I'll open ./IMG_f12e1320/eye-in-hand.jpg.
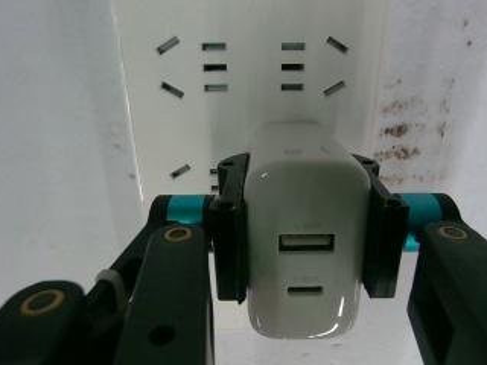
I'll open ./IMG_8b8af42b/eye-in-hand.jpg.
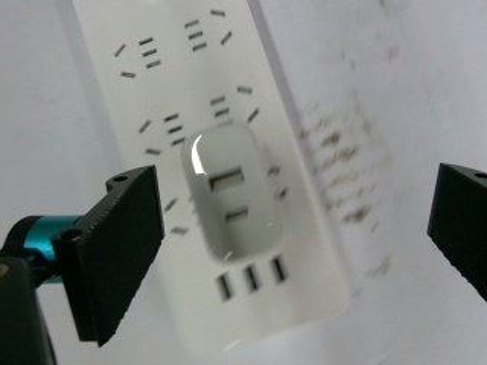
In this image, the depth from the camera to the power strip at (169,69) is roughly 17.0 cm.
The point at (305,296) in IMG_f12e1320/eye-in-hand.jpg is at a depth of 8.7 cm.
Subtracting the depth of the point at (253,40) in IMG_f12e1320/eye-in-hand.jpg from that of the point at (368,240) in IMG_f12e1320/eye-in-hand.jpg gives -2.2 cm.
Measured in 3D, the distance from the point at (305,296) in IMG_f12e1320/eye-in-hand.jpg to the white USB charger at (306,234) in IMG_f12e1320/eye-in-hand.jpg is 1.7 cm.
